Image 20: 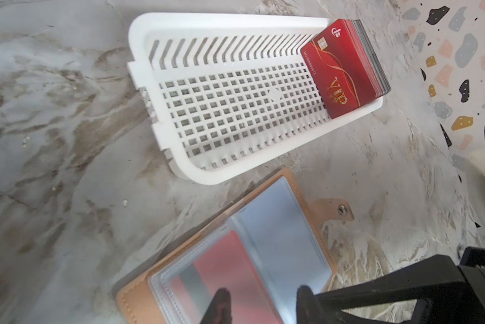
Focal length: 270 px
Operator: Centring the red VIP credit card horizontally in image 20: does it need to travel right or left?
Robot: left
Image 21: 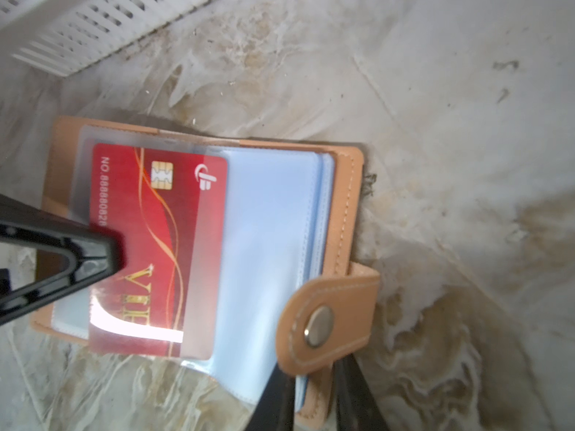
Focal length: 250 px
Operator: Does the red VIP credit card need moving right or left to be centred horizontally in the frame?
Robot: right
